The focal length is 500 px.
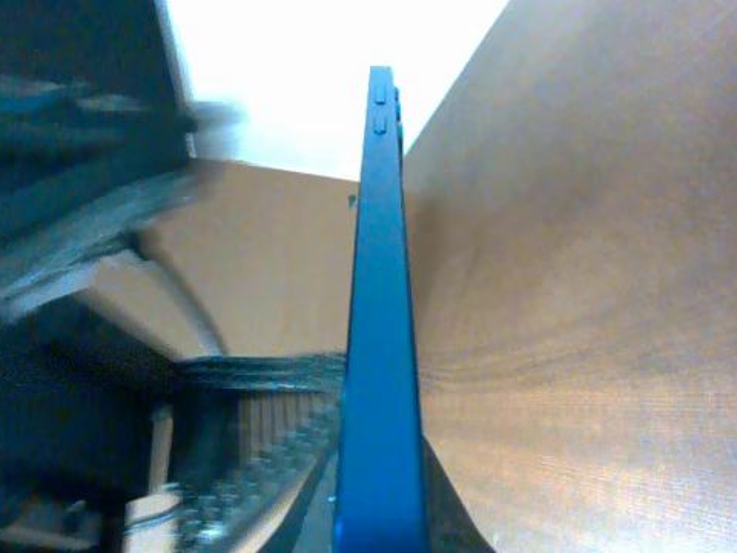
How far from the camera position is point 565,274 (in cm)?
36.0

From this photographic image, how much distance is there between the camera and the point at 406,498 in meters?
0.061

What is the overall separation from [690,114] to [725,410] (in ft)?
0.527

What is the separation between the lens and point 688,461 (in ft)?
0.778

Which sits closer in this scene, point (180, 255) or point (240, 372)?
point (240, 372)

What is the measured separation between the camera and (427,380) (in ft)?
1.984

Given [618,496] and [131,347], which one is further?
[618,496]

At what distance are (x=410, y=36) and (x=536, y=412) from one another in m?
0.476

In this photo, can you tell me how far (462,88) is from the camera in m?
0.641

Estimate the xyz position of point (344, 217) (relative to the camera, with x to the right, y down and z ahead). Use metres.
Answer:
(-0.043, -0.109, 0.931)

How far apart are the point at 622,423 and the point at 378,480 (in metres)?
0.272

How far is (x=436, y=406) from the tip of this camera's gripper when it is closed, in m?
0.489

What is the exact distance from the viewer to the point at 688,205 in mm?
261

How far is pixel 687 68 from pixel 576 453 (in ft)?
0.801

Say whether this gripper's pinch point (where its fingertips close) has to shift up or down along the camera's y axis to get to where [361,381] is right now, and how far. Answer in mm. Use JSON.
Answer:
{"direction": "up", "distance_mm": 19}

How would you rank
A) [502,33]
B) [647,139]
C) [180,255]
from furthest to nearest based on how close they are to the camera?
[180,255]
[502,33]
[647,139]

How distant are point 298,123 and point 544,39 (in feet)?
1.547

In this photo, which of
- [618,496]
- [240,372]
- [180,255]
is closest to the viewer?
[240,372]

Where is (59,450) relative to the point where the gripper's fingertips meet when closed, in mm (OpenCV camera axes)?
(-83, 10, 35)

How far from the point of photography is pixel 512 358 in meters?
0.419

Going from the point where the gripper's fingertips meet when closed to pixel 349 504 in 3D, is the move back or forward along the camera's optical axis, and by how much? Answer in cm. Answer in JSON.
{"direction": "back", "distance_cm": 3.1}

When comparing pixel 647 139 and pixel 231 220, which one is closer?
pixel 647 139

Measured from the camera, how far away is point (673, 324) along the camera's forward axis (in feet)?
0.849

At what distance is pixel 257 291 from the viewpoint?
0.857 meters

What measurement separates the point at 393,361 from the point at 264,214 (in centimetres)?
84.8

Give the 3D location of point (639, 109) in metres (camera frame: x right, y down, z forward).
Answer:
(0.174, -0.107, 0.310)

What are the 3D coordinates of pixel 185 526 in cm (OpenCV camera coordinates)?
(-5.1, 7.0, 14.0)
